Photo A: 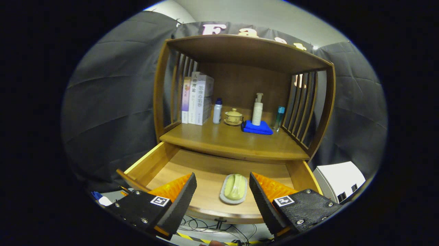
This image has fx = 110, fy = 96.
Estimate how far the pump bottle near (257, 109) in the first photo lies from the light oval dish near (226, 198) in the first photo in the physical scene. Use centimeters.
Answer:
The actual distance between the light oval dish near (226, 198) in the first photo and the pump bottle near (257, 109) in the first photo is close to 44.9 cm.
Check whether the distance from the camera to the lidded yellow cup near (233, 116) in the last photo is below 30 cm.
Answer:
no
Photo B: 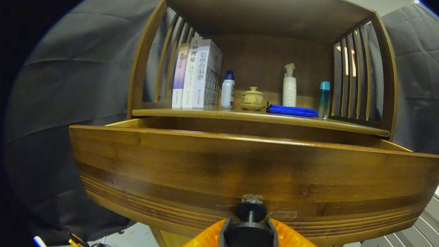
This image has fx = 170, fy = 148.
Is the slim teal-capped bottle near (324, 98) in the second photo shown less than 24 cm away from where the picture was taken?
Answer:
no
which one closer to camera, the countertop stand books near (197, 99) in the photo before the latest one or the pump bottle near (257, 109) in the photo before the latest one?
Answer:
From the camera's viewpoint, the closer of the countertop stand books near (197, 99) in the photo before the latest one and the pump bottle near (257, 109) in the photo before the latest one is the countertop stand books.
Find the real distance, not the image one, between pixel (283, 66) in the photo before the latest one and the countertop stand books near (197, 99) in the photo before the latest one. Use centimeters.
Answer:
The distance from pixel (283, 66) in the photo before the latest one to the countertop stand books near (197, 99) in the photo before the latest one is 42.2 cm.
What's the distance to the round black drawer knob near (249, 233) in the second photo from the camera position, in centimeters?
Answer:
The z-distance from the camera to the round black drawer knob near (249, 233) in the second photo is 9.1 cm.
